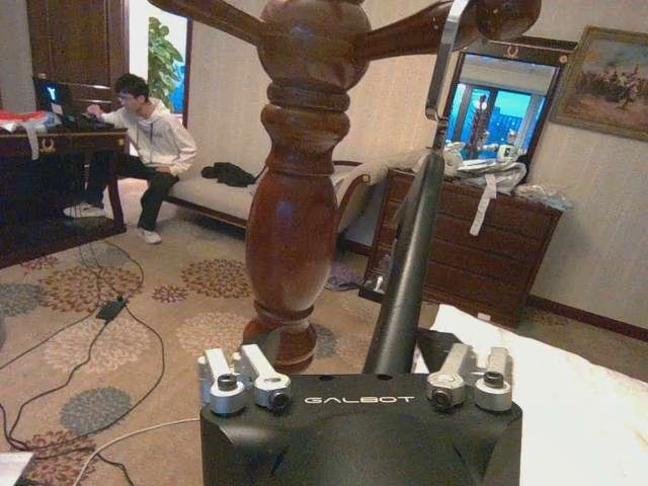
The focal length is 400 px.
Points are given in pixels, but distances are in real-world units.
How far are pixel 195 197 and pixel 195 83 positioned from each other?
4.312ft

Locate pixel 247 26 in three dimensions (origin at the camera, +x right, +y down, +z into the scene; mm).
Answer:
(-57, -163, 291)

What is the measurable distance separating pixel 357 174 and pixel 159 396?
5.851 ft

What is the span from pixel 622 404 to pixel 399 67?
272.2cm

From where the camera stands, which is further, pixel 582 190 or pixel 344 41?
pixel 582 190

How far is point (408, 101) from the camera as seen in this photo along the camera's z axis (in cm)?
317.4

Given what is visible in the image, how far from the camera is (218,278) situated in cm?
274.7

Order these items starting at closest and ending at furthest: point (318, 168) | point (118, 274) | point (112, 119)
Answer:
point (318, 168) → point (118, 274) → point (112, 119)

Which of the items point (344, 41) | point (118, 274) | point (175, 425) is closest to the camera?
point (344, 41)

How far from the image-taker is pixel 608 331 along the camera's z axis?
3129mm

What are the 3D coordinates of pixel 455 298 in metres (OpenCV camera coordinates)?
(0.962, 0.372, 2.961)

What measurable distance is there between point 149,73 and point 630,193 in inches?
179.42

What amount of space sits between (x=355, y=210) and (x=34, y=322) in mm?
2128

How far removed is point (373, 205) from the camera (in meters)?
3.42

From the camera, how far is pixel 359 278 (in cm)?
305.6

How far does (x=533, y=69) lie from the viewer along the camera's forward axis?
2.78 meters

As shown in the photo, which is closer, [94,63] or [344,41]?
[344,41]

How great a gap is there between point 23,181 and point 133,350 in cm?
169.4

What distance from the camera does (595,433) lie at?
104.9cm

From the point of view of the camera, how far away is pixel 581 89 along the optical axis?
274.0cm

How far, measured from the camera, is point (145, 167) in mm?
3138

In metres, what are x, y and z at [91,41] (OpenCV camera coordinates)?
(-2.138, -1.895, 3.615)

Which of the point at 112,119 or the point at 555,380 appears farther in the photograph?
the point at 112,119
